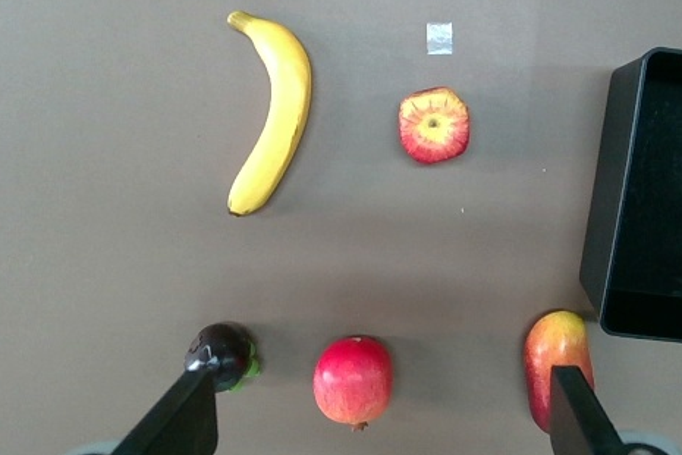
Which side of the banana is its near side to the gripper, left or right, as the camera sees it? Right
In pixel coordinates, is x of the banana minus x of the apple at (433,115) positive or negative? Negative
